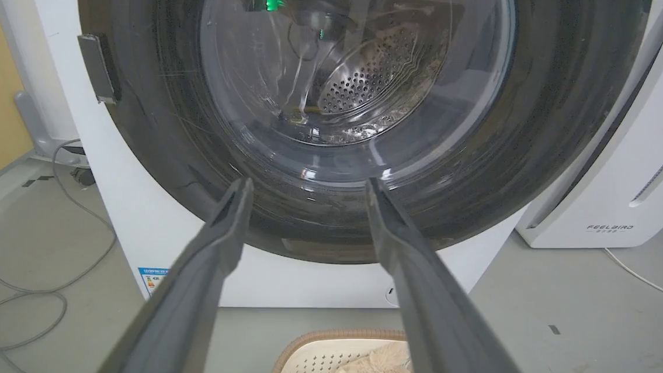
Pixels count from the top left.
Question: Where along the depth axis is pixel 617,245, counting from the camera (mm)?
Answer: about 813 millimetres

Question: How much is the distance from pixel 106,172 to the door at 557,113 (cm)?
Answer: about 51.6 centimetres

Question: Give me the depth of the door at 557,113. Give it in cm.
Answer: about 28.8 centimetres

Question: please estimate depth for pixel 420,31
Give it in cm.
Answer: about 32.1 centimetres

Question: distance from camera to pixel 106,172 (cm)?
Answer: about 33.7 centimetres

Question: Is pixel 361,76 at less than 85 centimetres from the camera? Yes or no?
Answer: yes

